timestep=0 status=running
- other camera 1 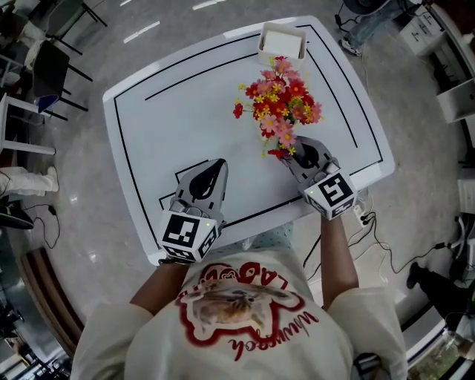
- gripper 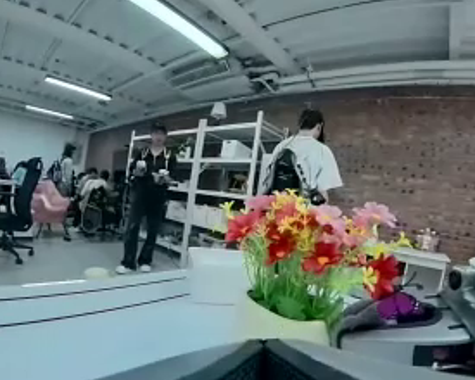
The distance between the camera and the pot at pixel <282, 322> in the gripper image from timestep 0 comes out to 0.7 ft.
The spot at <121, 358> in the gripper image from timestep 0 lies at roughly 0.8 ft from the camera.
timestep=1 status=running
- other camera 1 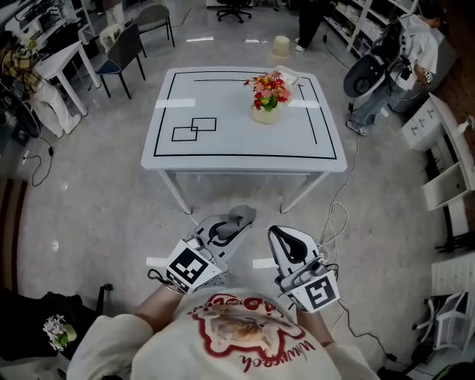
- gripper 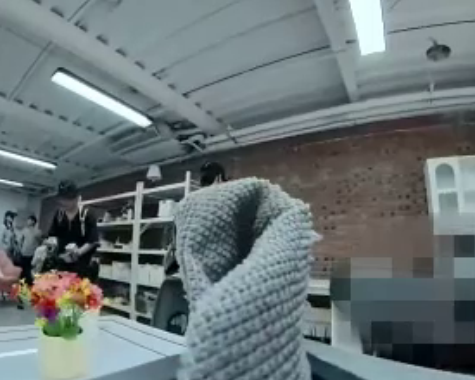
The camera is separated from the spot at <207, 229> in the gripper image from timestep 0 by 11.4 ft.
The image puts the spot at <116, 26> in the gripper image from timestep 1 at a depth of 7.0 ft.
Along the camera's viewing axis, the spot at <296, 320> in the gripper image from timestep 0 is 0.7 ft out.
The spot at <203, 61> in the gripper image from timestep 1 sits 8.7 ft from the camera.
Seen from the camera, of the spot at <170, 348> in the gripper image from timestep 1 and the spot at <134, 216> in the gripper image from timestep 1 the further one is the spot at <134, 216> in the gripper image from timestep 1.
